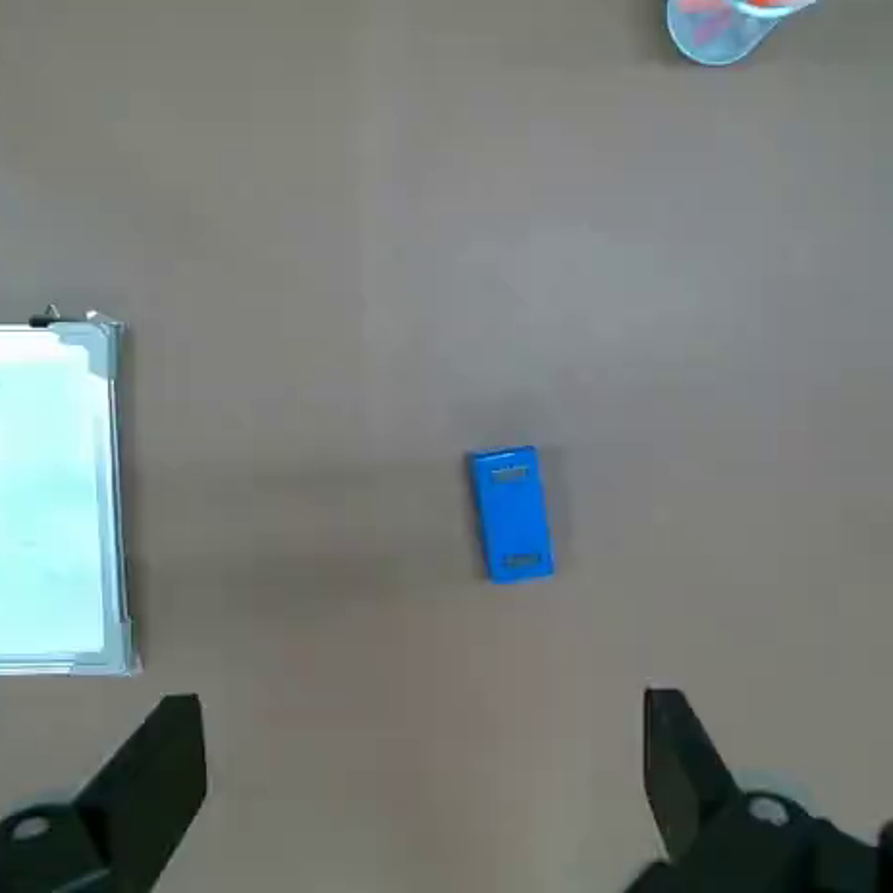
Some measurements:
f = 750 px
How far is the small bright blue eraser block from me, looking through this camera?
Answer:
About 60.5 cm
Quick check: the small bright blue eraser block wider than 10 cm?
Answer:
No
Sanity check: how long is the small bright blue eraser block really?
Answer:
About 10.8 cm
